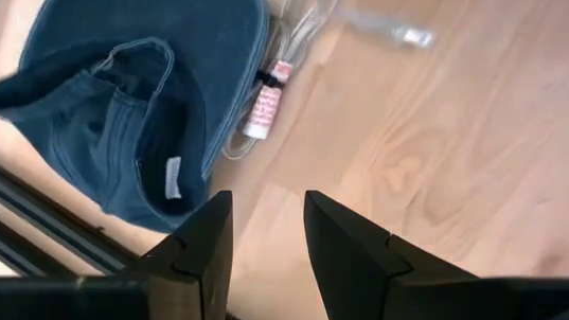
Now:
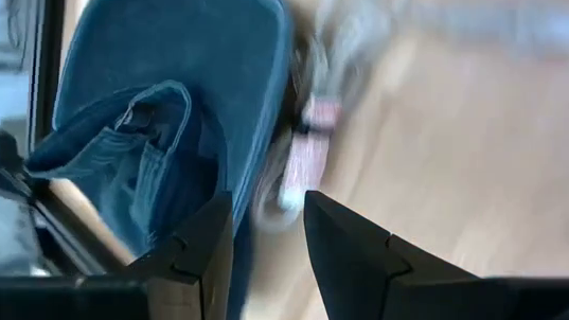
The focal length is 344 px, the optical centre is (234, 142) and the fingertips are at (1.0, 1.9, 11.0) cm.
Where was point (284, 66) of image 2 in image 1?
[264, 37]
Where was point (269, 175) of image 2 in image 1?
[239, 115]
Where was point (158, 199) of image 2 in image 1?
[140, 136]
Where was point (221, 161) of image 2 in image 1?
[195, 108]
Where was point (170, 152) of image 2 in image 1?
[154, 95]
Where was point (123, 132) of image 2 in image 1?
[98, 78]
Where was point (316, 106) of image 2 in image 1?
[279, 67]
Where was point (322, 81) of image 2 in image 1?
[284, 50]
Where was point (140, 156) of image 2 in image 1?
[108, 101]
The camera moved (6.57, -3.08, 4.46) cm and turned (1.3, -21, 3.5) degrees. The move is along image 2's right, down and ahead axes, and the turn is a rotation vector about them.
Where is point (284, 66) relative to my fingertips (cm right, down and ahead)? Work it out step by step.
In image 1: (264, 37)
Lens distortion: small
With the camera's turn undone = (264, 37) rotated by (-1.3, 21, -3.5) degrees = (394, 29)
Disparity in x = 394 - 284 = 110 px
Pixels from centre = 394 - 234 = 160 px
Depth = (focal length · move right - pixels from centre · move ahead) / disparity = (344 · 6.57 - 160 · 4.46) / 110 = (2260.08 - 713.6) / 110 = 1546.48 / 110 = 14.1 cm
Right of the camera = (x - centre x) · depth / focal length = (284 - 234) · 14.1 / 344 = 2.0 cm
Down from the camera = (y - centre y) · depth / focal length = (66 - 142) · 14.1 / 344 = -3.1 cm
Offset = (right, down, depth) - fingertips = (2.0, -3.1, 14.1) - (1.0, 1.9, 11.0) = (1.0, -5.0, 3.1) cm
Is that point where the fingertips would close? no
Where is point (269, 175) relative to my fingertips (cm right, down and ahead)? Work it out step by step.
In image 1: (239, 115)
Lens distortion: small
With the camera's turn undone = (239, 115) rotated by (-1.3, 21, -3.5) degrees = (370, 117)
Disparity in x = 370 - 269 = 101 px
Pixels from centre = 370 - 234 = 136 px
Depth = (focal length · move right - pixels from centre · move ahead) / disparity = (344 · 6.57 - 136 · 4.46) / 101 = (2260.08 - 606.56) / 101 = 1653.52 / 101 = 16.4 cm
Right of the camera = (x - centre x) · depth / focal length = (269 - 234) · 16.4 / 344 = 1.7 cm
Down from the camera = (y - centre y) · depth / focal length = (175 - 142) · 16.4 / 344 = 1.6 cm
Offset = (right, down, depth) - fingertips = (1.7, 1.6, 16.4) - (1.0, 1.9, 11.0) = (0.7, -0.3, 5.4) cm
Is that point where the fingertips would close? no
